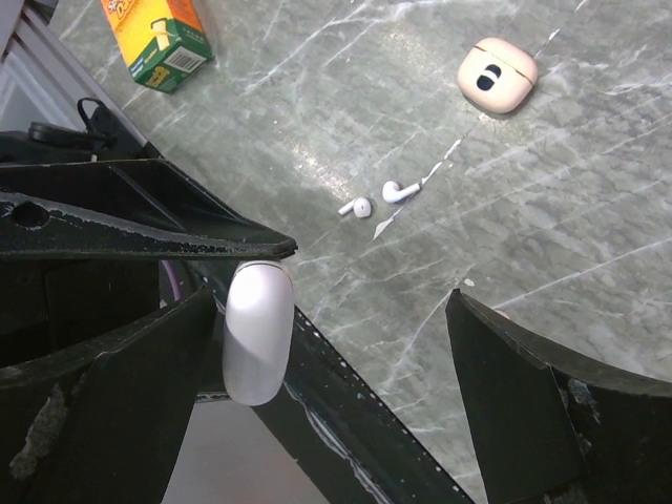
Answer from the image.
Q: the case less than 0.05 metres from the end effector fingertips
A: Yep.
